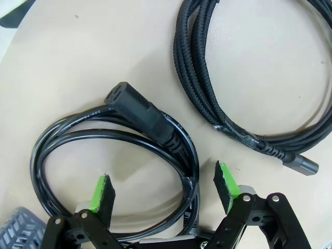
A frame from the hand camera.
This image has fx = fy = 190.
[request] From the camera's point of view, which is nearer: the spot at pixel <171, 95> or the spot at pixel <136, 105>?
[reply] The spot at pixel <136, 105>.
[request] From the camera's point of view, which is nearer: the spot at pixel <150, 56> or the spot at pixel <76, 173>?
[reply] The spot at pixel <150, 56>.
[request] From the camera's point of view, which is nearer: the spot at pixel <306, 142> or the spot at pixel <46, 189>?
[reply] The spot at pixel <306, 142>.
